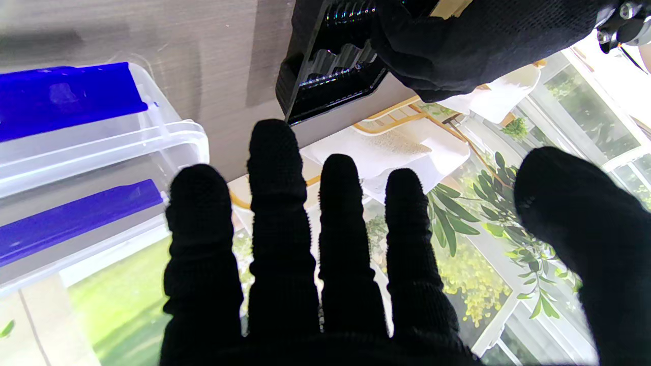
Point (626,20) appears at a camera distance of 6.8 inches.
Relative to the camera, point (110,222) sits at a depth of 9.1 inches.
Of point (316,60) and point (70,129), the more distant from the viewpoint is point (316,60).
